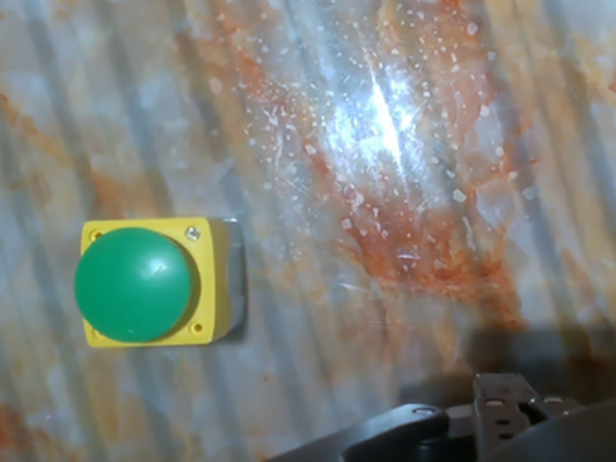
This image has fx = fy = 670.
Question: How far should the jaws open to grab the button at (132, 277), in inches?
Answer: about 2.3 in

